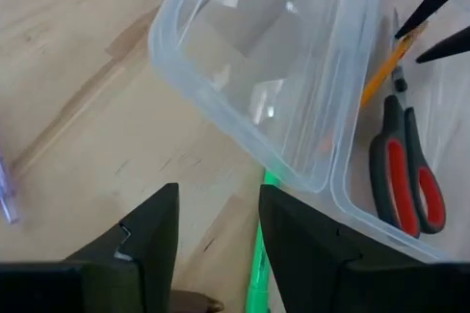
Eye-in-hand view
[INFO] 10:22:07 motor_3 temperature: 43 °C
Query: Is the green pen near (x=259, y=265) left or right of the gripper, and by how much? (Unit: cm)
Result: 2.9 to the right
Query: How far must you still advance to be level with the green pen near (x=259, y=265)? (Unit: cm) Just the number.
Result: 4.7
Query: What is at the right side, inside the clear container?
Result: It is a pair of scissors with black and red handles.
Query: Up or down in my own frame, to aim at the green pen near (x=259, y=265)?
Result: down
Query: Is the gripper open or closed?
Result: It is open.
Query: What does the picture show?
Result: A black gripper is over a wooden surface with a green pen-like object, clear plastic containers and a pair of scissors.
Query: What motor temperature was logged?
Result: 43 °C
